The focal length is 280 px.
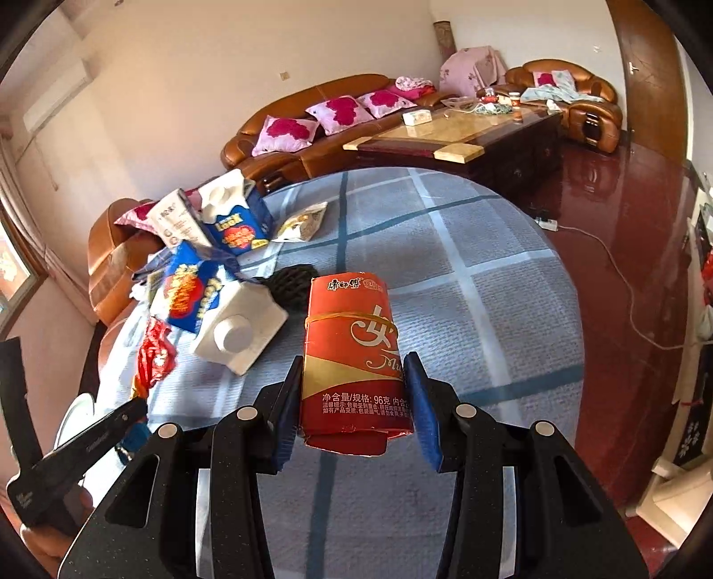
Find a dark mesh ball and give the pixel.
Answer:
(292, 283)

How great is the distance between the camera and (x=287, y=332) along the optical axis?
0.229 meters

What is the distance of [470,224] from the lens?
24.3 centimetres

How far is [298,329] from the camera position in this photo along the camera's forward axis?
0.745 ft

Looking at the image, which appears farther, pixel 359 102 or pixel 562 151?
pixel 359 102

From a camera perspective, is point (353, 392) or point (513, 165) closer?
point (353, 392)

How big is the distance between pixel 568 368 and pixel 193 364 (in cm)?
31.4

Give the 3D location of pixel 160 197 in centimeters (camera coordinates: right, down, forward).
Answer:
(-184.0, -90.9, 204.8)

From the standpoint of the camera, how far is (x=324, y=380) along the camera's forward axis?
95 millimetres

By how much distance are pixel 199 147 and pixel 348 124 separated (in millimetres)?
1415

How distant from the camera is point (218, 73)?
1.755m

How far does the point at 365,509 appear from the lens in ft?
0.361

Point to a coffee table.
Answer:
[450, 138]

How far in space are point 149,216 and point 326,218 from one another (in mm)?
240

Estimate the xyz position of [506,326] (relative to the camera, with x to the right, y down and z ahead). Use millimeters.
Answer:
(99, 22, 157)

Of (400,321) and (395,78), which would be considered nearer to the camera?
(400,321)

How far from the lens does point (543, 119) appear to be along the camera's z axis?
40.29 inches

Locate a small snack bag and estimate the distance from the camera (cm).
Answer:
(303,222), 32.5 cm

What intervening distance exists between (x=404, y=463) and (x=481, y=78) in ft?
11.967

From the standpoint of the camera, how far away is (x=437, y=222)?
26.4 centimetres

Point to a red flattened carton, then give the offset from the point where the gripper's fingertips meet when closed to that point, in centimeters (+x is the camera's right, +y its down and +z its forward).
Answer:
[351,351], offset (-0.1, -1.5, -2.9)
